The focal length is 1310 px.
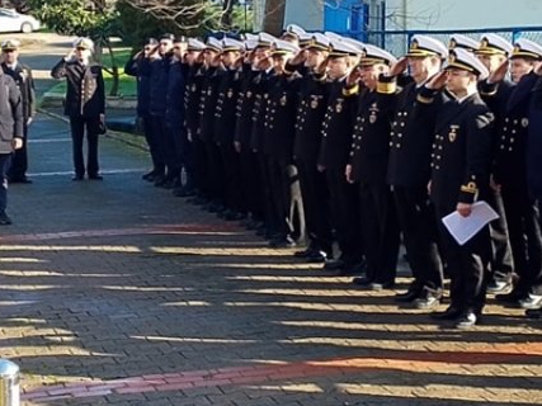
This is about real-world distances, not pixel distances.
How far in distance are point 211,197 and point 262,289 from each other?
209 inches

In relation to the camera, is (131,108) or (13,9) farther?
(13,9)

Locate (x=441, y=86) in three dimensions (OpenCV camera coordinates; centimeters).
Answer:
(126, -86, 986)

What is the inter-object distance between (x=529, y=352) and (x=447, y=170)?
1.47 m

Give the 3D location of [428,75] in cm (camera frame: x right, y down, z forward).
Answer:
(118, -96, 1000)

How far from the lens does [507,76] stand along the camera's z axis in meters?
9.99

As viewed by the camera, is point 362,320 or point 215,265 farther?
point 215,265

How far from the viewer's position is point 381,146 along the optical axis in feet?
34.2

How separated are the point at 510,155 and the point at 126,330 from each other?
3.06 metres

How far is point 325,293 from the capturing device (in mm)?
10643

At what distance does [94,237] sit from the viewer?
1359 centimetres

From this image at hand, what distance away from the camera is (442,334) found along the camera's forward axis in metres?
9.20

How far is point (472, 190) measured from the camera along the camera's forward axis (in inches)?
362

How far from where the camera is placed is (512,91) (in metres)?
9.66

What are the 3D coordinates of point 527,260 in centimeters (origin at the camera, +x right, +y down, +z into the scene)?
(195, 44, 1010)

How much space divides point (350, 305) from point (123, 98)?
23574 mm

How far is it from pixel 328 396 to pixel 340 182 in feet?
12.6

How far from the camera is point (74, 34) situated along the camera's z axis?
3977 centimetres

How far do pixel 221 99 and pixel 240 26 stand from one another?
17.7m

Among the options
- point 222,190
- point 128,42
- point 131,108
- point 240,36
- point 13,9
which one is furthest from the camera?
point 13,9

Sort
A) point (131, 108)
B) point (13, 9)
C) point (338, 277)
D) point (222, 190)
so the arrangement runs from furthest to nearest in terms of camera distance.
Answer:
1. point (13, 9)
2. point (131, 108)
3. point (222, 190)
4. point (338, 277)

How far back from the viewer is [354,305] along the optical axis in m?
10.2

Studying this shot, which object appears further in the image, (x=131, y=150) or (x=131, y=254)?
(x=131, y=150)
